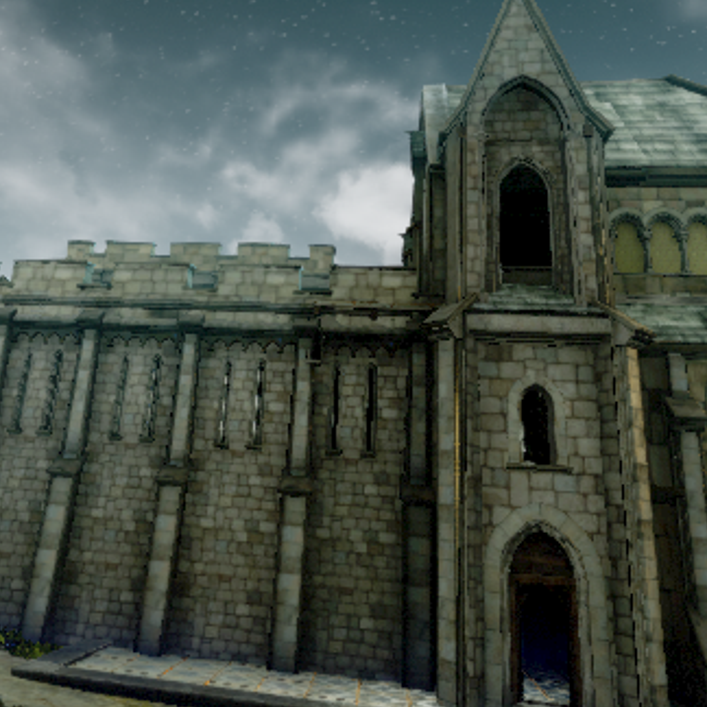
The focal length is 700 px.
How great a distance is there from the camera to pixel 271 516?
64.0 feet

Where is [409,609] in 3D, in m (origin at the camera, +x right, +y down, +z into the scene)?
(1.20, 6.17, 18.23)

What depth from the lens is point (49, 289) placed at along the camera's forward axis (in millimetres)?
21031

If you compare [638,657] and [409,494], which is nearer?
[638,657]

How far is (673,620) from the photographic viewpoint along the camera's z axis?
17.7 m

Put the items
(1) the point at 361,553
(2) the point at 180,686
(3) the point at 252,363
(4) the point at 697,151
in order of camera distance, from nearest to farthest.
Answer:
(2) the point at 180,686
(1) the point at 361,553
(3) the point at 252,363
(4) the point at 697,151

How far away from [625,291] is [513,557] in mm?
8358

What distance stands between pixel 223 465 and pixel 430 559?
6028 millimetres

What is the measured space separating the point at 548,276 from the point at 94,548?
14433 millimetres

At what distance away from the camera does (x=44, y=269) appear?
21.2 m

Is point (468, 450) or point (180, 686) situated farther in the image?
point (468, 450)

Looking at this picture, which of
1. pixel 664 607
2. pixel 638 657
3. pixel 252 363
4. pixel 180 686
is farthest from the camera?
pixel 252 363

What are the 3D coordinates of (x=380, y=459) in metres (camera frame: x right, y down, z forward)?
(0.60, 2.81, 19.86)

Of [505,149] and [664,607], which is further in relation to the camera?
[505,149]

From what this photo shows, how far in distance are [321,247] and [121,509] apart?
59.2 ft

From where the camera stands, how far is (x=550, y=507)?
17347mm

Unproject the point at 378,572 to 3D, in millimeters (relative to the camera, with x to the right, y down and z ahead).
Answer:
(491, 5570, 19047)

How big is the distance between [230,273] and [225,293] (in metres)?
0.64

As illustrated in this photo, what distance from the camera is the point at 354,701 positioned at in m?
15.9

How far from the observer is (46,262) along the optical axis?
21224mm

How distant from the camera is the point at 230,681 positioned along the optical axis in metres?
16.2

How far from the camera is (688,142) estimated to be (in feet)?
74.7

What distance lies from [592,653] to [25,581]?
14.4 m
